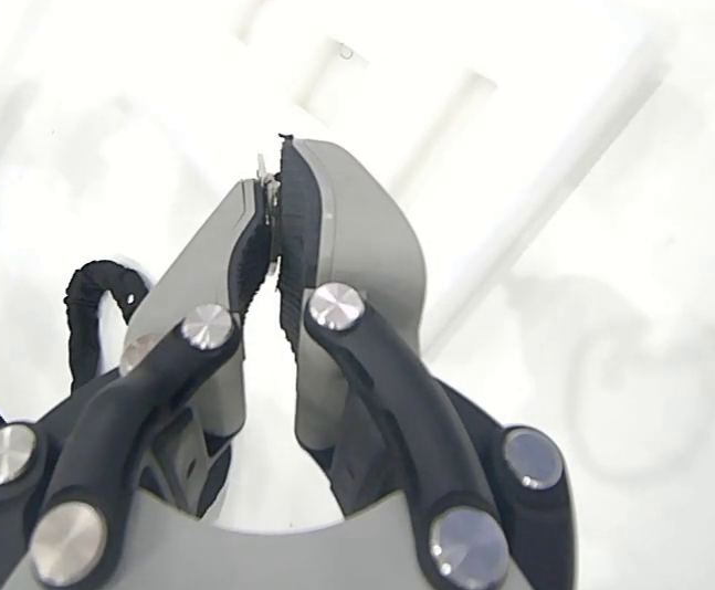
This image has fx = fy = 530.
Q: distance camera pixel [485, 341]
A: 30.4 centimetres
Q: how far is pixel [485, 341] from pixel [77, 191] in real life
A: 43.1 centimetres
Q: Estimate the distance between the camera and pixel [52, 276].
A: 53.0 centimetres
Q: Order pixel [256, 355] and pixel [77, 191] by distance to the camera: which is closest?
A: pixel [256, 355]
